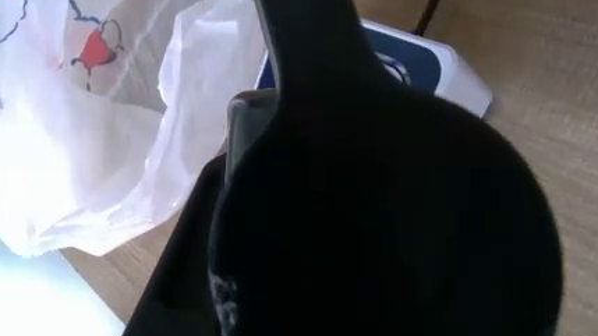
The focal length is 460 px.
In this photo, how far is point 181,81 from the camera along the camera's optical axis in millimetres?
246

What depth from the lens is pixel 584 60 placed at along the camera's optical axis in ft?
0.690

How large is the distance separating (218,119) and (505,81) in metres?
0.157

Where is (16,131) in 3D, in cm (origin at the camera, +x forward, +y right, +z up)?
(32.2, -21.0, 2.7)

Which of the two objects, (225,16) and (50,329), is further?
(50,329)

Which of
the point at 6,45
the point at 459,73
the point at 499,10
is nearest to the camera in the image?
the point at 459,73

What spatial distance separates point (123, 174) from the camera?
1.089ft

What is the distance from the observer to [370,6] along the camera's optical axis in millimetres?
270

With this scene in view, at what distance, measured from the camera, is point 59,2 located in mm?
317

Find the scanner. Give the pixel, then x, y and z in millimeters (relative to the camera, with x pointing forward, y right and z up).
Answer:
(423, 62), at (188, 49, 42)

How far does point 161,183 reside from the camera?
26.5 centimetres

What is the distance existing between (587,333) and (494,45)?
0.449ft

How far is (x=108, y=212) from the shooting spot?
0.847 feet

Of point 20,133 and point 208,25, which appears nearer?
point 208,25

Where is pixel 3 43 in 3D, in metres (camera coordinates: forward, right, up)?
(0.312, -0.211, 0.089)

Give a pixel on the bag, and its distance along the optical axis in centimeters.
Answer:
[87,82], 37.3 centimeters

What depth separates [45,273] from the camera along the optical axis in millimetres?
1670

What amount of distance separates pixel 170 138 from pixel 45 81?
0.515 ft

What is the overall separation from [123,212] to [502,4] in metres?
0.231
